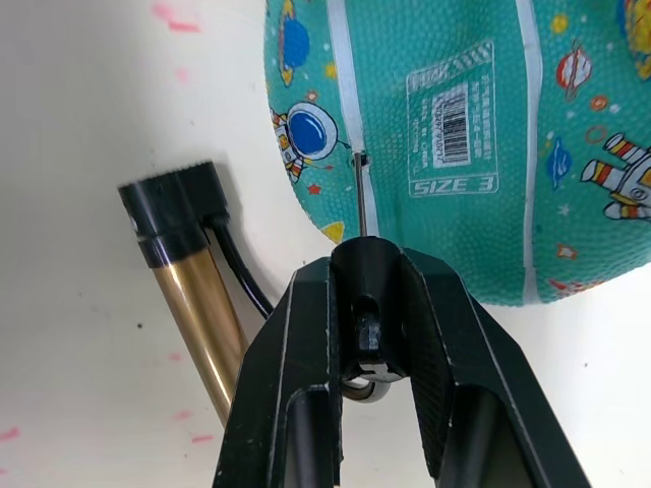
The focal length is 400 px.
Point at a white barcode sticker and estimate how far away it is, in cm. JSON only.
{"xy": [451, 94], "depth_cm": 13.2}
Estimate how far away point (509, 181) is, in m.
0.125
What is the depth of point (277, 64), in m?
0.151
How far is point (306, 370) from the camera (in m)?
0.062
